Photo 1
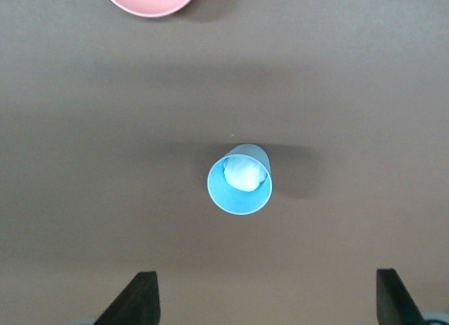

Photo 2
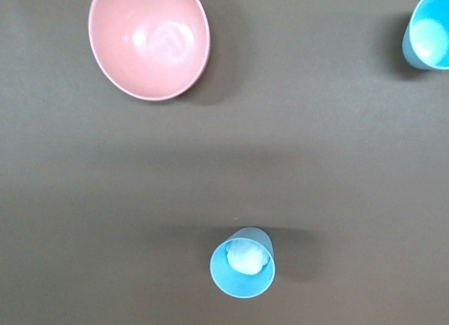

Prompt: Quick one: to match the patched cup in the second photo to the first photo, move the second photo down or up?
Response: Up

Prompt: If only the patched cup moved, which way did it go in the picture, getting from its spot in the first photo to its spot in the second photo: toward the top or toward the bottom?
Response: Toward the bottom

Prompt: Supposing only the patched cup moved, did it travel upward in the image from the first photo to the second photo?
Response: No

